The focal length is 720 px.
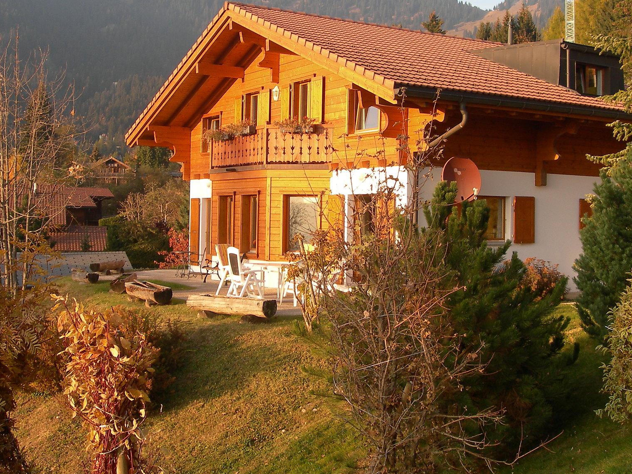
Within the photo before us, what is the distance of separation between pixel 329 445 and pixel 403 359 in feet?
10.7

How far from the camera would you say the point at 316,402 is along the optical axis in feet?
28.7

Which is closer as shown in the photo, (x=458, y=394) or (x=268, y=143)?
(x=458, y=394)

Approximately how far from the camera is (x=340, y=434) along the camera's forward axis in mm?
7909

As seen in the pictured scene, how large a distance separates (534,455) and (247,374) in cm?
401

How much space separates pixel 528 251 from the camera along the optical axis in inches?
560

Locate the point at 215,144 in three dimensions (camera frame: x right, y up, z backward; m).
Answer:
(-2.59, 2.40, -18.51)

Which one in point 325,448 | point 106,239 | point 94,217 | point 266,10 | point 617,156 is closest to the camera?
point 325,448

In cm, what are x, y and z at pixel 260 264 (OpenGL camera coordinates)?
(-125, -61, -1625)

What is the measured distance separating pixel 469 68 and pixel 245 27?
498 centimetres

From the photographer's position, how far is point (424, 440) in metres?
5.35

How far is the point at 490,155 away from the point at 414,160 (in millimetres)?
9066

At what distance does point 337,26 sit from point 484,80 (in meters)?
4.50

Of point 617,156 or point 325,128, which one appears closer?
point 617,156

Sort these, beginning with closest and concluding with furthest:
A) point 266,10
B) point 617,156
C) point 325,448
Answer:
point 325,448
point 617,156
point 266,10

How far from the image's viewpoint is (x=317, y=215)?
14084 millimetres

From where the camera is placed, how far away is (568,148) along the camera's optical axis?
48.8 ft

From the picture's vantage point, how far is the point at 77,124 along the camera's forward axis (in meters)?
17.8

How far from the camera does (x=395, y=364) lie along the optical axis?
474 cm

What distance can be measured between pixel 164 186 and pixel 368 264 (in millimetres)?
42257

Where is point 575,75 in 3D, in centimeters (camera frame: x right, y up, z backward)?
(579, 360, -1572)

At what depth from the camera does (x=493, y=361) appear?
659 centimetres

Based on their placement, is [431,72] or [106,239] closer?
[431,72]
